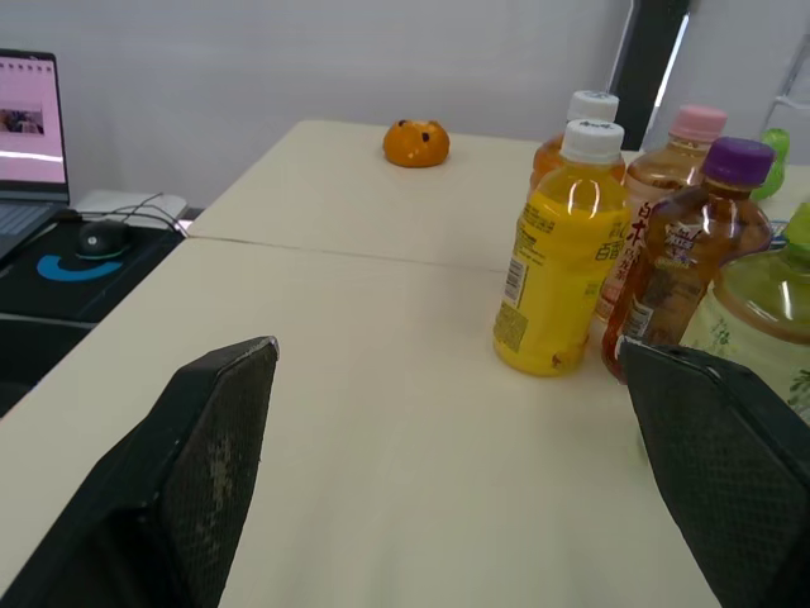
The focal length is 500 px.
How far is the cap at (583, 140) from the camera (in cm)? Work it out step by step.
True size ≈ 3.0 cm
Endpoints: (563, 137), (620, 146)
Size in the image = sqrt((620 - 563)^2 + (146 - 137)^2) = 58 px
Distance = focal length * true size / size in the image = 500 * 3.0 / 58 = 25.9 cm
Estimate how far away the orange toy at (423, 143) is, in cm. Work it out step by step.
True size ≈ 8.1 cm
Endpoints: (384, 143), (448, 143)
Size in the image = 448 - 384 = 64 px
Distance = focal length * true size / size in the image = 500 * 8.1 / 64 = 63.3 cm
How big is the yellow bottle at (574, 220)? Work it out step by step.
True size ≈ 15.5 cm
Endpoints: (521, 370), (609, 123)
Size in the image = sqrt((609 - 521)^2 + (370 - 123)^2) = 262 px
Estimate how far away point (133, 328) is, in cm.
34.5
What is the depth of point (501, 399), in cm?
31.2
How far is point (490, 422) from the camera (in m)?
0.296
